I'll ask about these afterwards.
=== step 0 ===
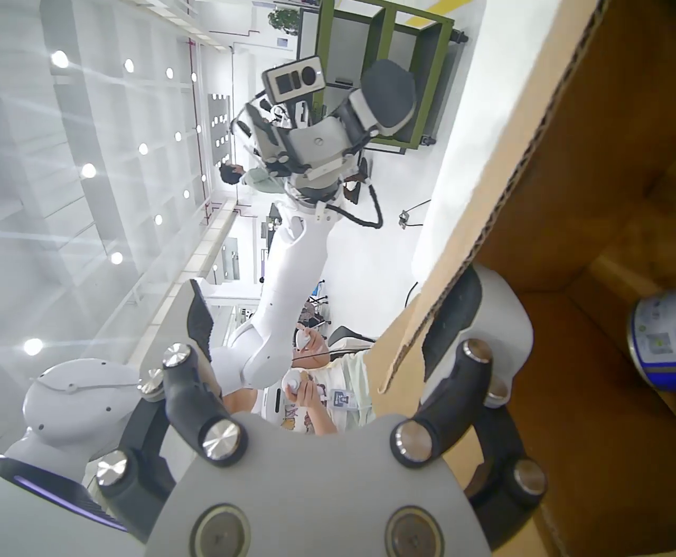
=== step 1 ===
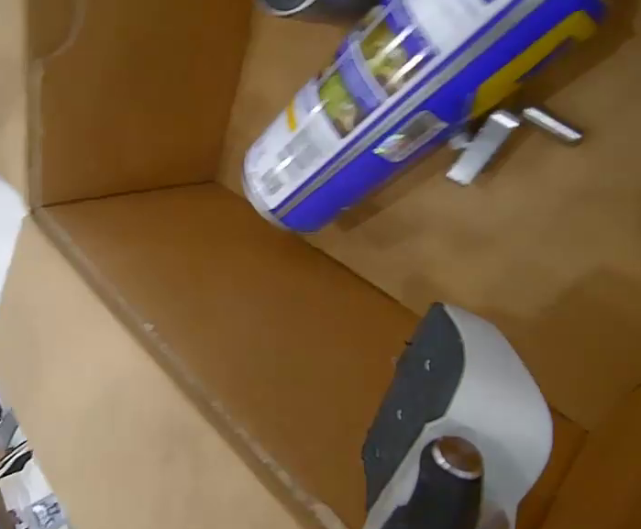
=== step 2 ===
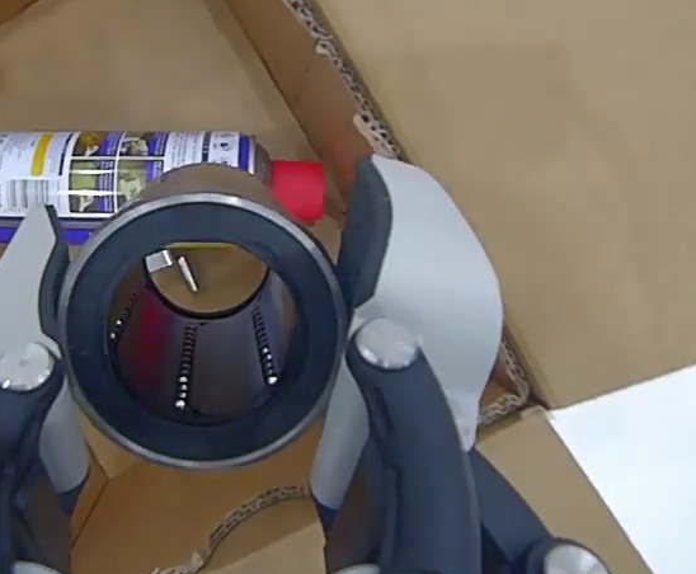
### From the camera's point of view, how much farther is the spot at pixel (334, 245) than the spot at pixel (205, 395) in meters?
Approximately 0.26 m.

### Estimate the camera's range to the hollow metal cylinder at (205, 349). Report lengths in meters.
Approximately 0.13 m.

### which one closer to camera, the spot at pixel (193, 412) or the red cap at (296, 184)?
The spot at pixel (193, 412).

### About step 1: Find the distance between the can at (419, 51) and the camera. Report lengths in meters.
Approximately 0.19 m.

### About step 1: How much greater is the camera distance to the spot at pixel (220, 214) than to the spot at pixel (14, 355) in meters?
Approximately 0.07 m.

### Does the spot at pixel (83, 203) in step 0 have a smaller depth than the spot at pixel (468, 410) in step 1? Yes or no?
No.

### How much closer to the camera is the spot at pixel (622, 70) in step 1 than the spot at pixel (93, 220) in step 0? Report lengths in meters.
3.74 m.

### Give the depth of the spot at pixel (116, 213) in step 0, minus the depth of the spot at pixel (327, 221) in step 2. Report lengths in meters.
3.97 m.

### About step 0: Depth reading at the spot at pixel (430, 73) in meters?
Approximately 1.31 m.

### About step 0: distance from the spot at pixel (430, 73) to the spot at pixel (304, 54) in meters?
Approximately 0.74 m.

